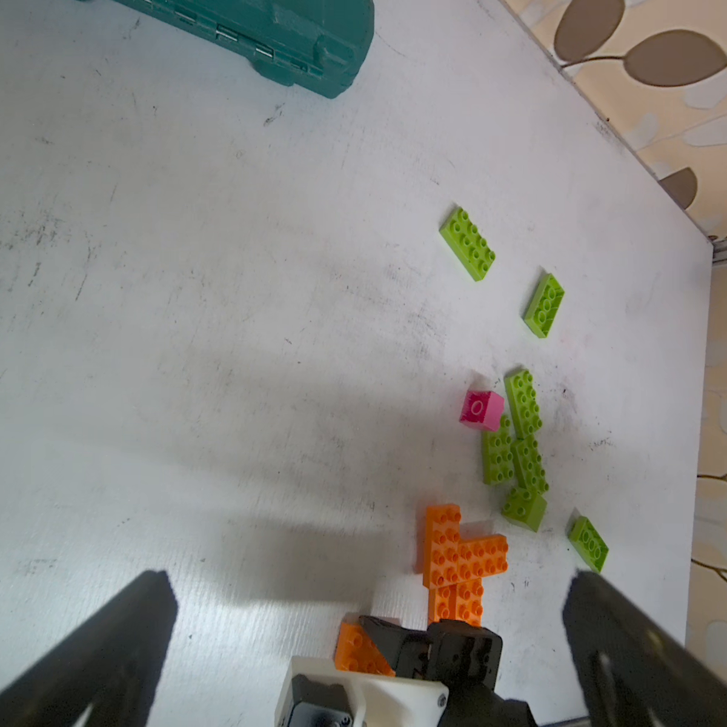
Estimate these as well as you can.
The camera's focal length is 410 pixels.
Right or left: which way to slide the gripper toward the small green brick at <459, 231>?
Right!
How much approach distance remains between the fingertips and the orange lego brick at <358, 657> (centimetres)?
About 12.0 cm, forward only.
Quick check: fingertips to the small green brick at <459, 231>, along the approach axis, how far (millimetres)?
331 mm along the approach axis.
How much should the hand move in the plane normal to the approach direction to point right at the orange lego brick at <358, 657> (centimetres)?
Move the gripper 0.9 cm left and 24.1 cm down.
